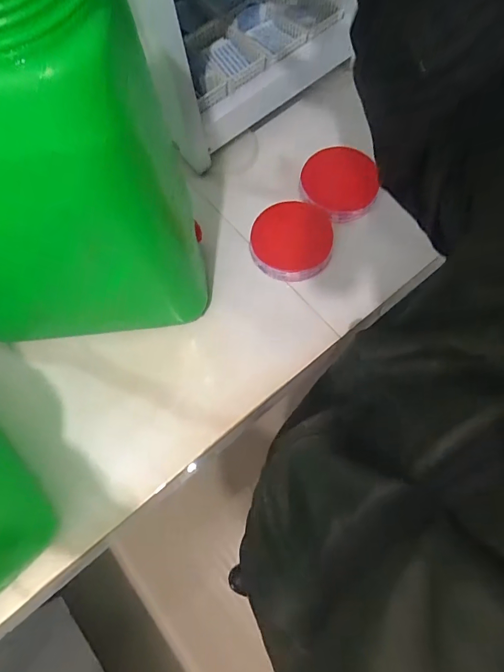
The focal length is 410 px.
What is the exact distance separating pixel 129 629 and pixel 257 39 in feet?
4.853

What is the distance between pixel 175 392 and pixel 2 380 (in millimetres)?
252

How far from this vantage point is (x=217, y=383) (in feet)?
1.839

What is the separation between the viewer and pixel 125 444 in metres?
0.539

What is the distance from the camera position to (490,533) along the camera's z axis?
178 millimetres

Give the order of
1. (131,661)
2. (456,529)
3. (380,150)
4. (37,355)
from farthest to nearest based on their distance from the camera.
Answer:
(131,661) > (37,355) > (380,150) > (456,529)

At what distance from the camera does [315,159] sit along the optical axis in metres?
0.641

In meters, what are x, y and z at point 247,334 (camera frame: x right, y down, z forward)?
(-0.007, -0.002, 0.584)

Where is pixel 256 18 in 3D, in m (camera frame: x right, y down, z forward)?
(0.007, -0.505, 0.658)

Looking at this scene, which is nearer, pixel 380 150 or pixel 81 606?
pixel 380 150

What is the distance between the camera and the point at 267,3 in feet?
2.159

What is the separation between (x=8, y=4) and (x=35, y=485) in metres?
0.478

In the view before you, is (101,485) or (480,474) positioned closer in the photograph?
(480,474)

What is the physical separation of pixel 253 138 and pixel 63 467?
1.887ft

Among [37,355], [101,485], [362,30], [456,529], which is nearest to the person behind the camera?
[456,529]

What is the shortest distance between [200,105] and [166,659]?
4.664ft

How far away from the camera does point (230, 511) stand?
1.390 meters

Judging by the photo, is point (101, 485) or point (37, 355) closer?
point (101, 485)

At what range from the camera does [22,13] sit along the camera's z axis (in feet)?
0.716

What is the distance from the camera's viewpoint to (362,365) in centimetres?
41.0

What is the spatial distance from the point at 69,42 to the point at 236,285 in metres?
0.384

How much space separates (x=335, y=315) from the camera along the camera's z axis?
0.584m

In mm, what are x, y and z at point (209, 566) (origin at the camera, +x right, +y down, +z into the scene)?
(-137, 748, 1343)
